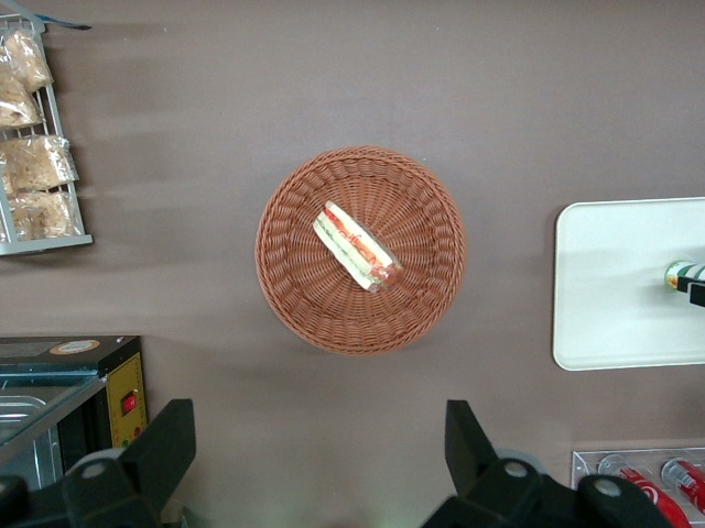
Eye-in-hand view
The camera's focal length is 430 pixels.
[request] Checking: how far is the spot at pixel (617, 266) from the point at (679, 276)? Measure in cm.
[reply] The actual distance between the spot at pixel (617, 266) and the point at (679, 276) is close to 7.9 centimeters.
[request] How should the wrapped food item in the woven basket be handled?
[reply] It should be gripped gently around its sides so that the soft filling and wrapping are not crushed.
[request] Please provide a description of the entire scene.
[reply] A grey surface is viewed from above, with a round woven basket holding a wrapped sandwich near the centre. A rack of clear-wrapped packages and a black and yellow appliance are on the left, while a pale rectangular tray with a striped item and a clear container of red bottles are on the right. Dark gripper parts extend into view along the bottom edge.
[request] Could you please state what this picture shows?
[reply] The picture shows an overhead view of packaged food, drinks, containers and a small appliance arranged on a grey surface, with parts of a robotic gripper visible.
